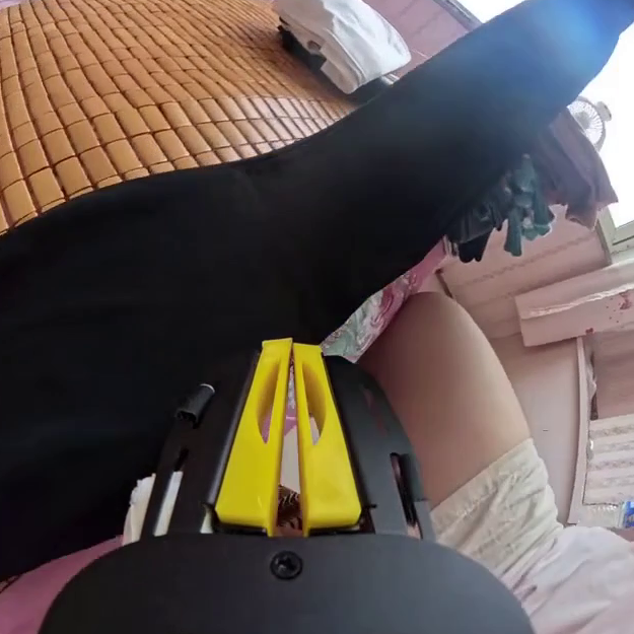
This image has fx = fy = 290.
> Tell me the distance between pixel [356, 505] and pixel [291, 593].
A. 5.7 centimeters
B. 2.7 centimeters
B. 2.7 centimeters
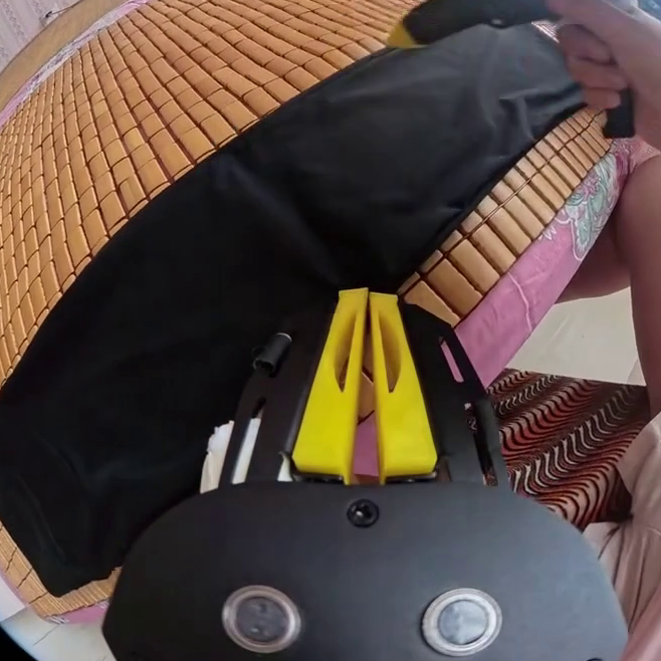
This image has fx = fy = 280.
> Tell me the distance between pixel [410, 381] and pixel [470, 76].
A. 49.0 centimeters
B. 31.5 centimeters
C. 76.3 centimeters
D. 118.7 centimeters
B. 31.5 centimeters
